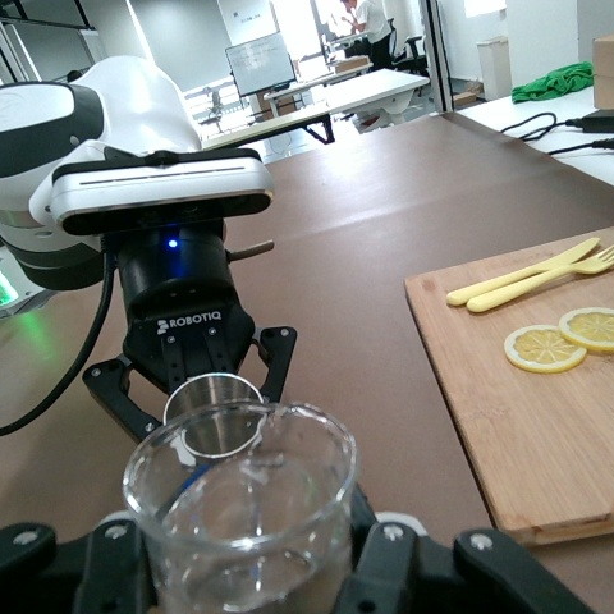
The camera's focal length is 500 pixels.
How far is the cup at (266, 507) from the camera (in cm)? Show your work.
Physical size ~ 5.2 cm
Endpoints: (128, 507), (349, 507)
Size in pixels = 349 - 128 = 221 px
Depth = focal length * physical size / size in pixels = 500 * 5.2 / 221 = 11.8 cm
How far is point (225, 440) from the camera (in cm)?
13.8
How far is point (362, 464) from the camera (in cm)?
35.0
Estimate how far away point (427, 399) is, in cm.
39.1
